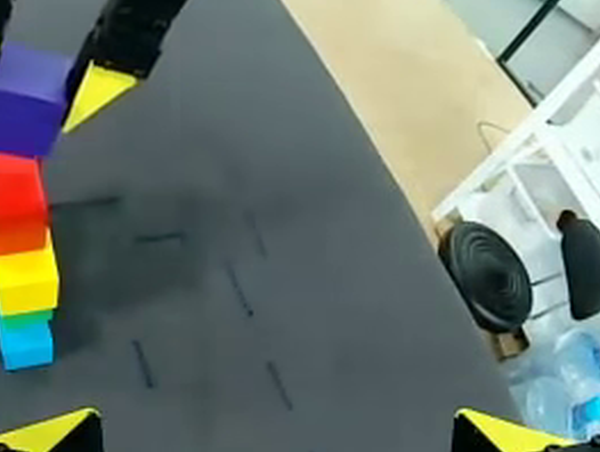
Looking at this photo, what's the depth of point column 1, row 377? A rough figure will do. 9 in
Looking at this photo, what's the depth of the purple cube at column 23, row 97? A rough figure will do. 6 in
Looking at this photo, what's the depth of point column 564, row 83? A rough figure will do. 49 in
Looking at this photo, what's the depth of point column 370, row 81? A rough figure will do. 82 in
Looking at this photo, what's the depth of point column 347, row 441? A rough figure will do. 12 in
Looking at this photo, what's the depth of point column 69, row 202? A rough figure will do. 12 in
